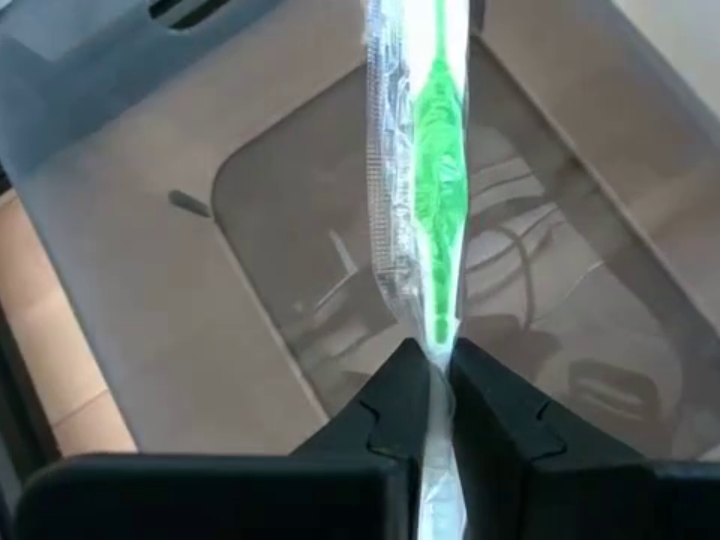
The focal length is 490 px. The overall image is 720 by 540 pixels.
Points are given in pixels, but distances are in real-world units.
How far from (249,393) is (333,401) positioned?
29 millimetres

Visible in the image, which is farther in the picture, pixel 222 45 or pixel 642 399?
pixel 222 45

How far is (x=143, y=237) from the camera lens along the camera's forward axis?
0.172 metres

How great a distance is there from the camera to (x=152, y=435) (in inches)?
6.43

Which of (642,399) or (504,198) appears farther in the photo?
(504,198)

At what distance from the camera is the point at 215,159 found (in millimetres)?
180

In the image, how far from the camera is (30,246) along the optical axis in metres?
0.206

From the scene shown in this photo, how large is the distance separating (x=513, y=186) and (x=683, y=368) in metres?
0.079

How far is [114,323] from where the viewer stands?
0.168m

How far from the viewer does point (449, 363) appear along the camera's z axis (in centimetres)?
9.6

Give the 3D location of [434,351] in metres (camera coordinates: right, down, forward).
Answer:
(0.016, 0.017, 0.100)

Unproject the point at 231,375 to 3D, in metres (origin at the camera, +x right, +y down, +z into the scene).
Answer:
(-0.043, 0.036, 0.167)

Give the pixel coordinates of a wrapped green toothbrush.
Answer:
[429, 167]

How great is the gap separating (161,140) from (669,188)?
17.4 centimetres

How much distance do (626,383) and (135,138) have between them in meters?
0.181

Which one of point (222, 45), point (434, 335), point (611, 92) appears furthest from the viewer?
point (222, 45)

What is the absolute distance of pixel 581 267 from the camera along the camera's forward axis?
15.7cm

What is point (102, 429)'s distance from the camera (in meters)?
0.185
